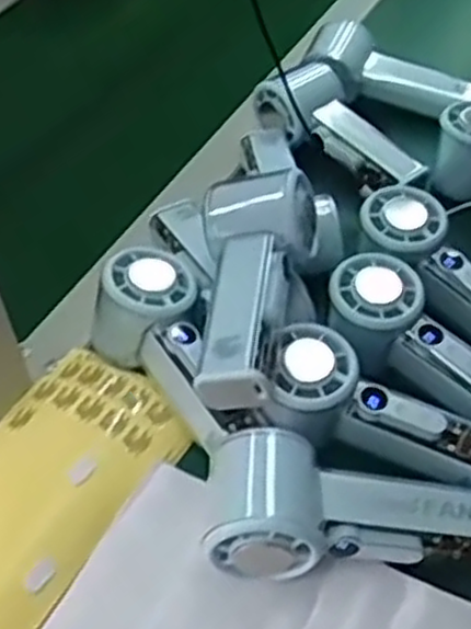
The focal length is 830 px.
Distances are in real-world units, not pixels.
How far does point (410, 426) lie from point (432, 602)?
0.091 meters

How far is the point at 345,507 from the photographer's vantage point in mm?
421

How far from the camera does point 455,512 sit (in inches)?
16.91

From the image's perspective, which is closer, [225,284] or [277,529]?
[277,529]

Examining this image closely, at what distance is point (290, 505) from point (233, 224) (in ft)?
0.567

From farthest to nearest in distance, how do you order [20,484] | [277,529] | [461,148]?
1. [461,148]
2. [20,484]
3. [277,529]

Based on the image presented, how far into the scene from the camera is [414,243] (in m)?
0.529

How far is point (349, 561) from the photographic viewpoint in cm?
43.2

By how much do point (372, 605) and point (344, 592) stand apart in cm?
1.6

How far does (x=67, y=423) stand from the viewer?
1.582ft

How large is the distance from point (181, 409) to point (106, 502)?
68 millimetres

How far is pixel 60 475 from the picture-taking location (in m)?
0.461

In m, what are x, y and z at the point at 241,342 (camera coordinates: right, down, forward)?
(0.003, 0.015, 0.435)

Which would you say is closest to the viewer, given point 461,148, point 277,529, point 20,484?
point 277,529

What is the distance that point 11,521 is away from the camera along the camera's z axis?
44.4 cm

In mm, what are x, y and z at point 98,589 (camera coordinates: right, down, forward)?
(-69, 138, 427)

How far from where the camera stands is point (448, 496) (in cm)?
43.5

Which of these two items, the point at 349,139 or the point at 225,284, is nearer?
the point at 225,284

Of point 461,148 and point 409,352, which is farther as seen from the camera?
point 461,148

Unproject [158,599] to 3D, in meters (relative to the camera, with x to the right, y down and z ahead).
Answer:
(-0.038, 0.142, 0.421)

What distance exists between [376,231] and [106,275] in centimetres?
17.3

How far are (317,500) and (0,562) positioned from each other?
0.536 feet

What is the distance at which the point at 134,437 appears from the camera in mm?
482
